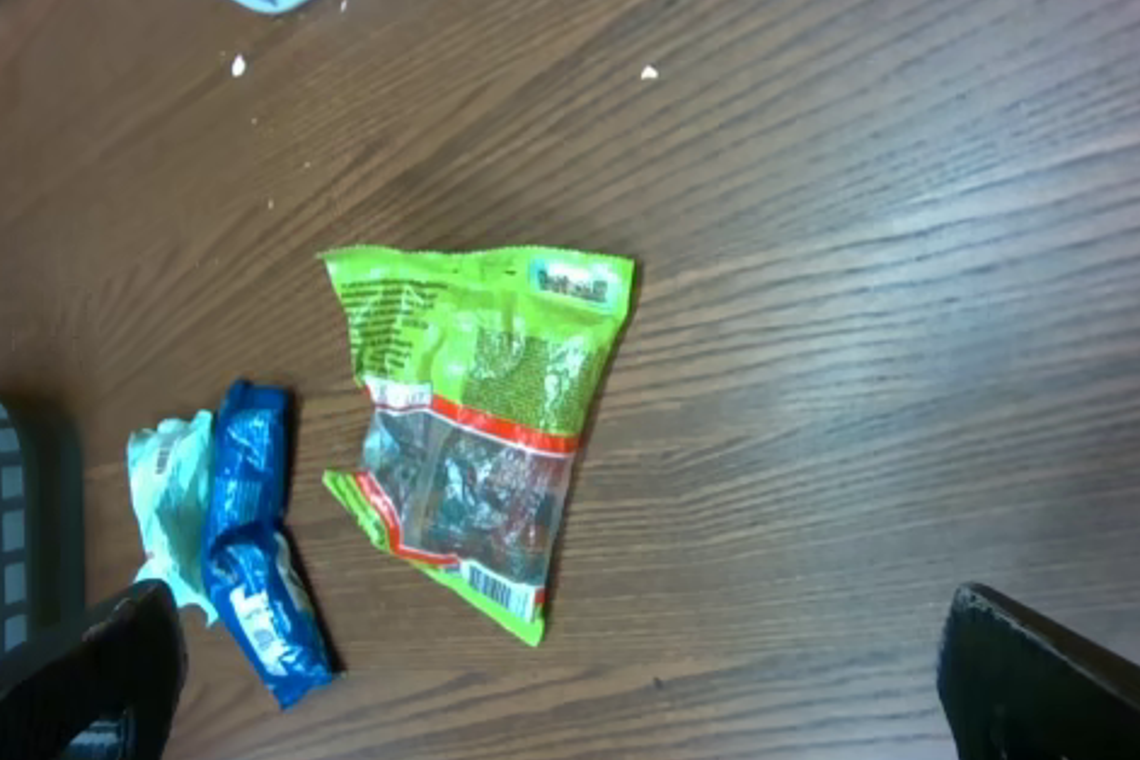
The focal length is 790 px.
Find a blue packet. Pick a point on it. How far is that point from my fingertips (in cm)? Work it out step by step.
Where the fingertips would meet: pixel (554, 626), depth ≈ 9.5 cm
Blue packet: pixel (255, 586), depth ≈ 44.5 cm
Ahead = object depth - fingertip depth = 44.5 - 9.5 = 35.0 cm
Right of the fingertips ≈ -17.1 cm
Down from the fingertips ≈ 10.7 cm
Distance = √(ahead² + right² + down²) = √(35.0² + (-17.1)² + 10.7²) = 40.4 cm
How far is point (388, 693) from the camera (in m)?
0.43
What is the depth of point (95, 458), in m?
0.57
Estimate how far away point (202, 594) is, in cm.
46.5
